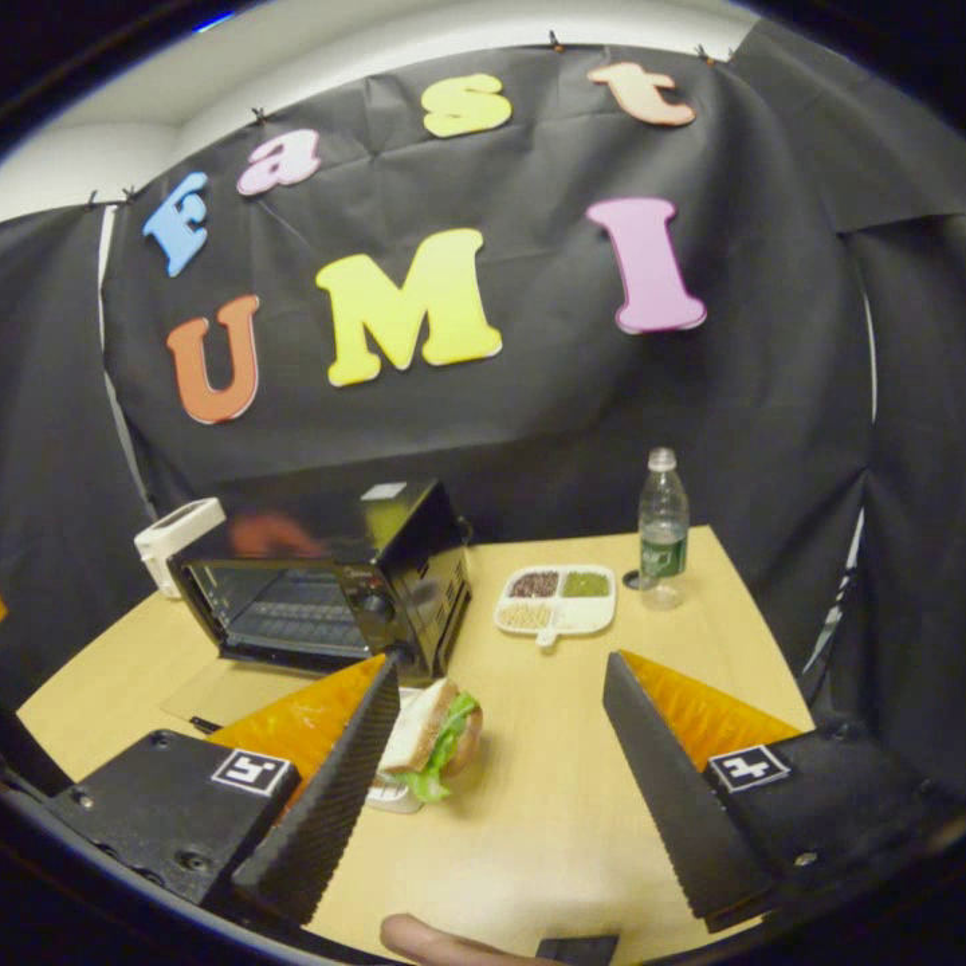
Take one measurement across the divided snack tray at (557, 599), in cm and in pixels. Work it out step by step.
Actual size ≈ 17.1 cm
Opposite edges: (495, 609), (617, 602)
Size in pixels = √((617 - 495)² + (609 - 602)²) = 122 px
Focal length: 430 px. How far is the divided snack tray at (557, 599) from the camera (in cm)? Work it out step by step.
Depth = focal length × actual size / size in pixels = 430 × 17.1 / 122 = 60.3 cm
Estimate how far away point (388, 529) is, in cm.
45.0
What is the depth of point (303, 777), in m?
0.069
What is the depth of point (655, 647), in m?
0.472
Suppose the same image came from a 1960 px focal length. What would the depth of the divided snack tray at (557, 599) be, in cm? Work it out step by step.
Depth = focal length × actual size / size in pixels = 1960 × 17.1 / 122 = 274.7 cm
